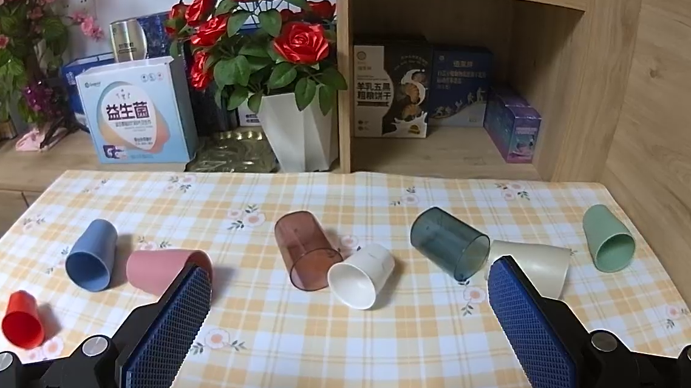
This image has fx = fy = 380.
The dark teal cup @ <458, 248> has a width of 6.5 cm.
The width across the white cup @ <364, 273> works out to 5.6 cm.
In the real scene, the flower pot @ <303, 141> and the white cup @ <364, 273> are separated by 33.7 cm, point to point.
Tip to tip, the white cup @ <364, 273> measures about 8.3 cm.
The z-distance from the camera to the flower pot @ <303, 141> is 68.3 cm.
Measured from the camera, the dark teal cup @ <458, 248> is 43.8 cm away.
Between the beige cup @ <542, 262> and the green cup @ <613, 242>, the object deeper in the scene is the green cup.
